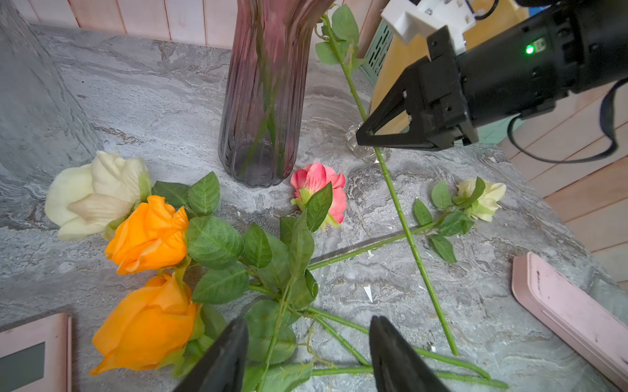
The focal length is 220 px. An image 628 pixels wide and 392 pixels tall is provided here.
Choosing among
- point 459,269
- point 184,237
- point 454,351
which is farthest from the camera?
point 459,269

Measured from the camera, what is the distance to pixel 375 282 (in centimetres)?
27.9

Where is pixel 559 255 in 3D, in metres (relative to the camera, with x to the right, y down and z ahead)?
(0.482, 0.099, 0.421)

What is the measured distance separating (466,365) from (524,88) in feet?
0.921

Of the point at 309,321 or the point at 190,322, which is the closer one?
the point at 190,322

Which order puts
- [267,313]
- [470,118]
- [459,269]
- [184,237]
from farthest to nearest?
[459,269]
[267,313]
[184,237]
[470,118]

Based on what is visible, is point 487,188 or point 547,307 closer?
point 547,307

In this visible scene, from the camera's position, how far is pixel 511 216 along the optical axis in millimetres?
440

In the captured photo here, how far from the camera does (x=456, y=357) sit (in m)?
0.260

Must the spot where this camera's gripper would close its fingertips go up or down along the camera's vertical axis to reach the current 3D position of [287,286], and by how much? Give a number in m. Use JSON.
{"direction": "down", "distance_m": 0.023}

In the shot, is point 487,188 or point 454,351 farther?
point 487,188

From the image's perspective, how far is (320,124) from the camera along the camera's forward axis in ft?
1.333

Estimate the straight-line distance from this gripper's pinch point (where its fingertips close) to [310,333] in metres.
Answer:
0.150

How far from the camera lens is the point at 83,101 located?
289 millimetres

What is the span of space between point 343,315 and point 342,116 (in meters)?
0.338

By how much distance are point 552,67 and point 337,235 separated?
0.230 meters

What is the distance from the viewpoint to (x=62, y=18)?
0.367 meters

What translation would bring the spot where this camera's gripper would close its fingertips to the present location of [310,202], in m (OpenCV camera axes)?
(0.002, -0.049, 0.117)

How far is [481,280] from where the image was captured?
0.331 m

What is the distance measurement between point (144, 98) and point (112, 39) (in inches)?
5.75

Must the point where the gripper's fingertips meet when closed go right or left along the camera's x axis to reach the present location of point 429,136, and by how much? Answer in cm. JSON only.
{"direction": "right", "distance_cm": 9.2}

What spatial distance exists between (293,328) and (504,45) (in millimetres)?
272

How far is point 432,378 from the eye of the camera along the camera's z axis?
0.200ft

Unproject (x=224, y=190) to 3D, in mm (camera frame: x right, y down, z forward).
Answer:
(-108, -12, 282)

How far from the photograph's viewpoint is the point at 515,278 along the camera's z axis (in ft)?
1.123

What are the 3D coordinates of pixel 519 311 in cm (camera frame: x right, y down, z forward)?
(31.1, 15.3, 32.2)

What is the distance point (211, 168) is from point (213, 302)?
168 millimetres
